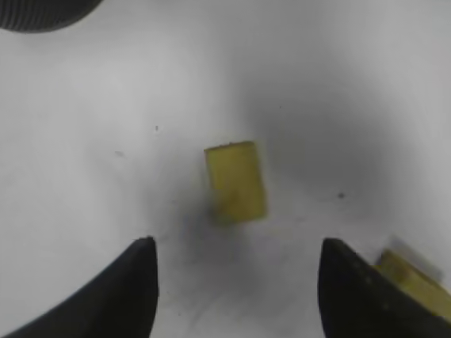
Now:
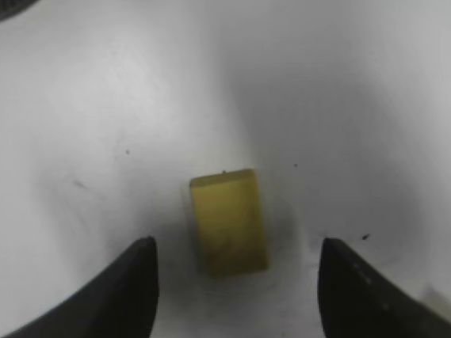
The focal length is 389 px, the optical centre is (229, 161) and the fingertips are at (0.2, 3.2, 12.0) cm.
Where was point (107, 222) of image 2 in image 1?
[141, 183]
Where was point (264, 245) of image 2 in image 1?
[263, 199]
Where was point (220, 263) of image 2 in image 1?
[227, 214]
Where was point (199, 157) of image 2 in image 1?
[211, 131]
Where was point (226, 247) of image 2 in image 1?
[233, 201]
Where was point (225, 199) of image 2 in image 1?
[232, 165]
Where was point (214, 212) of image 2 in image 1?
[224, 172]
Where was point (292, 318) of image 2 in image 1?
[288, 260]
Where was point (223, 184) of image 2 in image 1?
[230, 150]
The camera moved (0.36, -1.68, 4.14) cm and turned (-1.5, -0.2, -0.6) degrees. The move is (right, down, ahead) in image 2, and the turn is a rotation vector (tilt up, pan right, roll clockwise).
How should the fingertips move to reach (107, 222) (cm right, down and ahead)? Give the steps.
Same point in image 1: (141, 183)
Lens distortion: small
Corrected for the turn = (141, 183) rotated by (1.5, 0.2, 0.6) degrees = (142, 172)
Disparity in y = 172 - 222 = -50 px
Pixels from centre = 172 - 161 = 11 px
Depth = (focal length * move down - pixels from centre * move ahead) / disparity = (389 * (-1.68) - 11 * 4.14) / (-50) = (-653.52 - 45.54) / (-50) = -699.06 / (-50) = 14.0 cm
Right of the camera = (x - centre x) * depth / focal length = (107 - 229) * 14.0 / 389 = -4.4 cm
Down from the camera = (y - centre y) * depth / focal length = (222 - 161) * 14.0 / 389 = 2.2 cm
From the fingertips = (right, down, depth) - fingertips = (-4.4, 2.2, 14.0) - (0.2, 3.2, 12.0) = (-4.6, -1.0, 2.0) cm
If I closed now, would that point be between the fingertips? no
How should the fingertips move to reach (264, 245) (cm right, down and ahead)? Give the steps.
Same point in image 1: (263, 199)
Lens distortion: small
Corrected for the turn = (263, 199) rotated by (1.5, 0.2, 0.6) degrees = (264, 189)
Disparity in y = 189 - 245 = -56 px
Pixels from centre = 189 - 161 = 28 px
Depth = (focal length * move down - pixels from centre * move ahead) / disparity = (389 * (-1.68) - 28 * 4.14) / (-56) = (-653.52 - 115.92) / (-56) = -769.44 / (-56) = 13.7 cm
Right of the camera = (x - centre x) * depth / focal length = (264 - 229) * 13.7 / 389 = 1.2 cm
Down from the camera = (y - centre y) * depth / focal length = (245 - 161) * 13.7 / 389 = 3.0 cm
From the fingertips = (right, down, depth) - fingertips = (1.2, 3.0, 13.7) - (0.2, 3.2, 12.0) = (1.0, -0.2, 1.7) cm
If I closed now, would that point be between the fingertips? no
